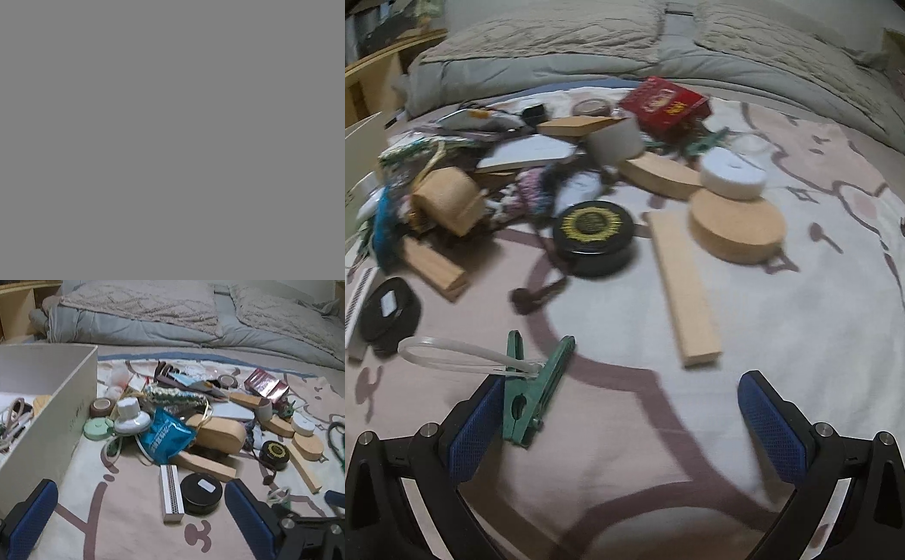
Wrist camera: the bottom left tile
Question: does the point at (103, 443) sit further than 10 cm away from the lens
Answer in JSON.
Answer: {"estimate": true}

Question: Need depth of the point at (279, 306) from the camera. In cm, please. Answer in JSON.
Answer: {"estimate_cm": 79.3}

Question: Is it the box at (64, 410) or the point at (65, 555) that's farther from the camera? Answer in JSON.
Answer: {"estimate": "box at (64, 410)"}

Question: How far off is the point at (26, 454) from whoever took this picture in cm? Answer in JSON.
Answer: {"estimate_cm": 12.4}

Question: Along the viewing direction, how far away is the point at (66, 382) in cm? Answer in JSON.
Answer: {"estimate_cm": 19.4}

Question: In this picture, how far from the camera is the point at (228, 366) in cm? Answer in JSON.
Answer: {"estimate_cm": 49.5}

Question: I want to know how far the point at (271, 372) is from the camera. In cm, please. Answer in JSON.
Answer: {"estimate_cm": 51.9}

